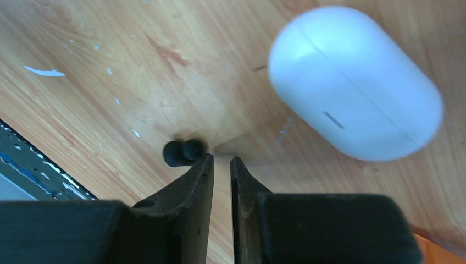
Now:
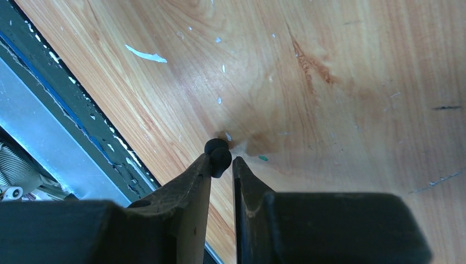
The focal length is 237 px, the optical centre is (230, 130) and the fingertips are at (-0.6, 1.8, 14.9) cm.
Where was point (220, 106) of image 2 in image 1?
[119, 106]
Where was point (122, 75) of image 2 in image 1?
[31, 96]
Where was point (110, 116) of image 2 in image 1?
[34, 141]
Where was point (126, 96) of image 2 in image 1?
[41, 116]
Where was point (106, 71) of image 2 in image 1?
[16, 96]
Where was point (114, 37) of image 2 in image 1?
[12, 60]
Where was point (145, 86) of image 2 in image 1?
[54, 102]
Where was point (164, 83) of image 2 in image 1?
[69, 96]
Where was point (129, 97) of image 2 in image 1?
[44, 117]
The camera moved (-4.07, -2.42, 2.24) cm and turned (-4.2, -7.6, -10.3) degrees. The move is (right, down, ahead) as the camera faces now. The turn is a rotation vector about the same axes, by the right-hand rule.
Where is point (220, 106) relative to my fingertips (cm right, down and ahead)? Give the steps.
Match in image 1: (119, 106)
Lens distortion: small
Corrected for the turn = (119, 106) rotated by (4.2, 7.6, 10.3) degrees = (161, 74)
Disparity in x = 161 - 220 = -59 px
Pixels from centre = 161 - 230 = -69 px
Depth = (focal length · move right - pixels from centre · move ahead) / disparity = (237 · (-4.07) - (-69) · 2.24) / (-59) = (-964.59 - (-154.56)) / (-59) = -810.03 / (-59) = 13.7 cm
Right of the camera = (x - centre x) · depth / focal length = (220 - 230) · 13.7 / 237 = -0.6 cm
Down from the camera = (y - centre y) · depth / focal length = (106 - 130) · 13.7 / 237 = -1.4 cm
Offset = (right, down, depth) - fingertips = (-0.6, -1.4, 13.7) - (-0.6, 1.8, 14.9) = (0.0, -3.2, -1.2) cm
Between the fingers? no
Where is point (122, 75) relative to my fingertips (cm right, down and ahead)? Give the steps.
Match in image 1: (31, 96)
Lens distortion: small
Corrected for the turn = (31, 96) rotated by (4.2, 7.6, 10.3) degrees = (86, 52)
Disparity in x = 86 - 122 = -36 px
Pixels from centre = 86 - 230 = -144 px
Depth = (focal length · move right - pixels from centre · move ahead) / disparity = (237 · (-4.07) - (-144) · 2.24) / (-36) = (-964.59 - (-322.56)) / (-36) = -642.03 / (-36) = 17.8 cm
Right of the camera = (x - centre x) · depth / focal length = (122 - 230) · 17.8 / 237 = -8.1 cm
Down from the camera = (y - centre y) · depth / focal length = (75 - 130) · 17.8 / 237 = -4.1 cm
Offset = (right, down, depth) - fingertips = (-8.1, -4.1, 17.8) - (-0.6, 1.8, 14.9) = (-7.5, -5.9, 2.9) cm
Between the fingers? no
